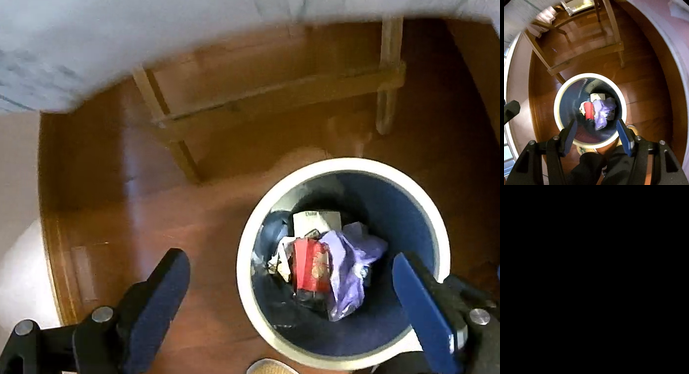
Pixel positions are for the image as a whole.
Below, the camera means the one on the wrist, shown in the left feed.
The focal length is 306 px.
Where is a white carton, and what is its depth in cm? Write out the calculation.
Position in the image: (319, 220)
Edges: (293, 224), (341, 224)
Span in pixels = 341 − 293 = 48 px
True span ≈ 7.6 cm
Distance = focal length × true span ÷ span in pixels = 306 × 7.6 ÷ 48 = 48.4 cm
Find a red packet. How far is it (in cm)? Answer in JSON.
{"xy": [314, 267], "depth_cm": 43.2}
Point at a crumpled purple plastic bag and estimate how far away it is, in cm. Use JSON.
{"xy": [351, 269], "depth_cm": 41.2}
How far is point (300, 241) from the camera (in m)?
0.440
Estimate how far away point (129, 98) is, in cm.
58.8
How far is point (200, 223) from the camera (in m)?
0.540
